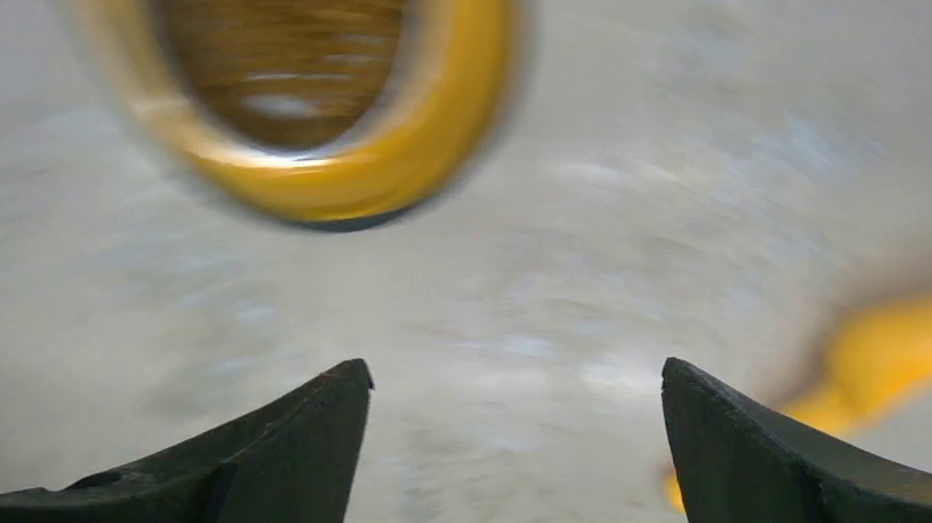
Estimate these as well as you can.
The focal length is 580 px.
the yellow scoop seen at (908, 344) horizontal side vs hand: Right.
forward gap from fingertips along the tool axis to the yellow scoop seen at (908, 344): 106 mm.
